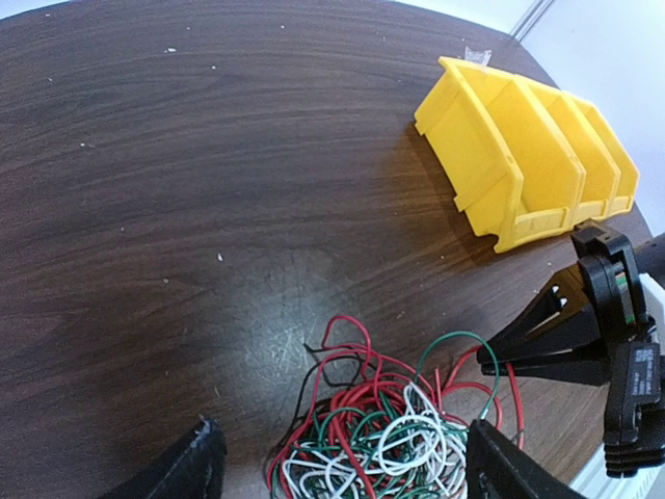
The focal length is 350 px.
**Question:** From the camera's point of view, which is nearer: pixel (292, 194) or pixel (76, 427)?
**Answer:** pixel (76, 427)

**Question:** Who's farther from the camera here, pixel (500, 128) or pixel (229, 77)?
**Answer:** pixel (500, 128)

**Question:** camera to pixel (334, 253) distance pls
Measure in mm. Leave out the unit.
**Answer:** 248

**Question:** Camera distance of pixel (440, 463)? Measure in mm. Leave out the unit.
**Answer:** 173

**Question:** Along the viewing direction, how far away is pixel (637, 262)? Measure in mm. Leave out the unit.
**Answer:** 144

